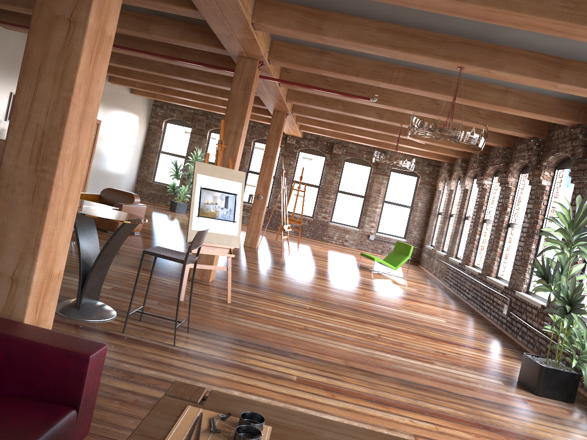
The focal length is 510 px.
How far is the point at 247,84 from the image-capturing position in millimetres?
6843

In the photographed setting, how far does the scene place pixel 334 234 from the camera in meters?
16.0

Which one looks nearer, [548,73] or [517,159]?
[548,73]

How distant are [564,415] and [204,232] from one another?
3.69 metres

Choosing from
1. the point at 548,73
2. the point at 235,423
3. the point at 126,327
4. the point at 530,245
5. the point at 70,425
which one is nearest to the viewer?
the point at 235,423

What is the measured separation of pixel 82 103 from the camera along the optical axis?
8.41 ft

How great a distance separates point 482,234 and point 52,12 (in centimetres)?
990

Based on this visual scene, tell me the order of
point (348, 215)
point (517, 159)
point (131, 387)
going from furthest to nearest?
point (348, 215) > point (517, 159) > point (131, 387)

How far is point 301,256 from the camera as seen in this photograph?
11.7 meters

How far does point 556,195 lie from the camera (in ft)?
25.3

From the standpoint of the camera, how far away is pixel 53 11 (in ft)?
8.10

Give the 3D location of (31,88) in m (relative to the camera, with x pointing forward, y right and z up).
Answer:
(2.48, -1.28, 0.53)

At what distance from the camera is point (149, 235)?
9.77 meters

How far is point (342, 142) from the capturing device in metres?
15.9

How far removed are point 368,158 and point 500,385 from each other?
36.5 feet

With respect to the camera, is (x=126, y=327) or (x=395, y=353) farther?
(x=395, y=353)

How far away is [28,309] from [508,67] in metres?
4.78

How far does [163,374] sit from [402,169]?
23.9ft

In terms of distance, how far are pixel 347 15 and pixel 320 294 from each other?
13.8 ft

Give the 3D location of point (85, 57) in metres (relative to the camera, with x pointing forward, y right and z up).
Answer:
(2.50, -1.02, 0.68)

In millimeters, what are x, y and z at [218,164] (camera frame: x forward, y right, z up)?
(6151, -906, 393)

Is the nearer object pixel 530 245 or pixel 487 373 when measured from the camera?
pixel 487 373

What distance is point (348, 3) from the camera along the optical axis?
4972 millimetres
